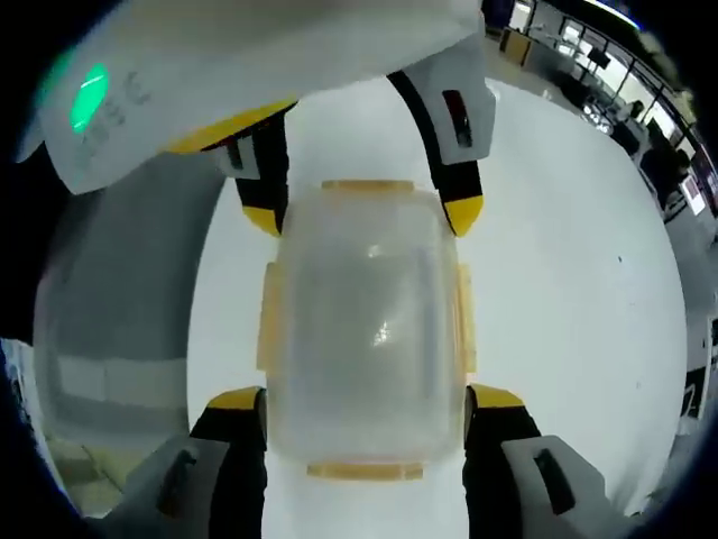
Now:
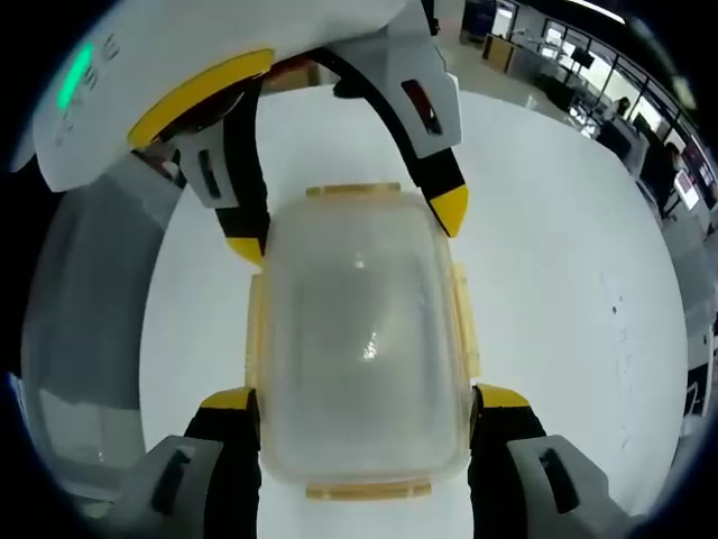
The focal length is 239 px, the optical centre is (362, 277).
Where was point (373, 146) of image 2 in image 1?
hidden
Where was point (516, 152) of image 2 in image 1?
[537, 131]
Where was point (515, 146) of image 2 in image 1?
[536, 127]
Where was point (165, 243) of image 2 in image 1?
hidden
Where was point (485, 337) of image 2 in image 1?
[527, 250]
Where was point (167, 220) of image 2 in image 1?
hidden
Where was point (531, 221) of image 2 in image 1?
[551, 181]
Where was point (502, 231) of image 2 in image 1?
[530, 183]
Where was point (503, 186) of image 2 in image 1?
[528, 153]
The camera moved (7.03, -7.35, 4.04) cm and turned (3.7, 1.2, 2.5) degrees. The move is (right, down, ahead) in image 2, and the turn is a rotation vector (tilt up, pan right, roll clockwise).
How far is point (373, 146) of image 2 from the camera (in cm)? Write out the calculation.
Match in image 1: hidden, so can't triangulate
Depth by eye ≈ 27.2 cm
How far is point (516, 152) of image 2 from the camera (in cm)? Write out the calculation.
Match in image 1: (537, 131)
Lens distortion: too large to triangulate
Depth by eye ≈ 28.3 cm
